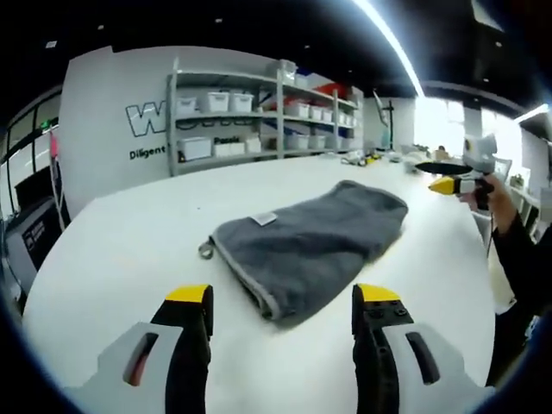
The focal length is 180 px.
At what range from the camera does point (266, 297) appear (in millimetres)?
143

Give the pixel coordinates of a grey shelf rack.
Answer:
[259, 112]

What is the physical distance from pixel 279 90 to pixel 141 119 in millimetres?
1977

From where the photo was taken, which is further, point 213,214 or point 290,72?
point 290,72

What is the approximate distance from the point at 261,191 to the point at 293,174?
26.6 cm

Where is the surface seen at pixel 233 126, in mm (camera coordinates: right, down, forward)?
(-729, -1279, 2667)

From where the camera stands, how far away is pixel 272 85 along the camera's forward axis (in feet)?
7.951

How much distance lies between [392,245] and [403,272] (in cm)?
6.7

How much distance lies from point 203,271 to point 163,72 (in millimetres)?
2862

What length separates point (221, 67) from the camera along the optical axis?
7.166ft

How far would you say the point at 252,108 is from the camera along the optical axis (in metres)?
2.735

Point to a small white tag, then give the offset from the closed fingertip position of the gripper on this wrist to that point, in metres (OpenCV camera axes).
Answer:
(265,219), offset (-0.018, -0.031, 0.146)

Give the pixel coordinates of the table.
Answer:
[112,251]

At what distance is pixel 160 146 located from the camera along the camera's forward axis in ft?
6.620

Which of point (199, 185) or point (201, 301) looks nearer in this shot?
point (201, 301)

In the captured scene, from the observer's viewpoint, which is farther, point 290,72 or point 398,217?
point 290,72

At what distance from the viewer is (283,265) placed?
0.182 metres

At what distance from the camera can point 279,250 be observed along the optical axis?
20.6cm

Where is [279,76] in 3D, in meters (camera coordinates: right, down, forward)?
(0.001, -1.868, 2.150)

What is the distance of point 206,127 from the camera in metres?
2.383
